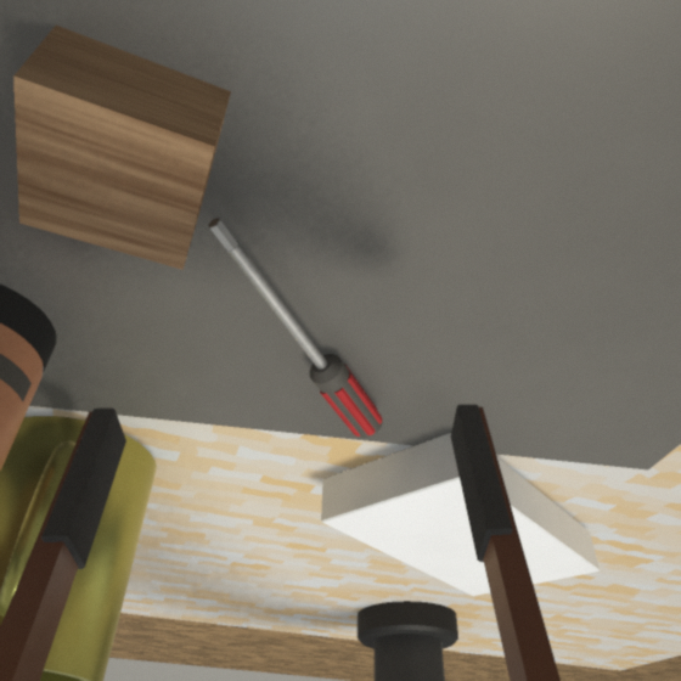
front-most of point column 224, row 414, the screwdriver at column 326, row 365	The screwdriver at column 326, row 365
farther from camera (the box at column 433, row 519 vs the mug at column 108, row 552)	The box
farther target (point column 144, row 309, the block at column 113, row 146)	Point column 144, row 309
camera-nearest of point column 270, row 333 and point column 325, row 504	Point column 270, row 333
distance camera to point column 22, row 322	203 mm
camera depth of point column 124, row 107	126 mm
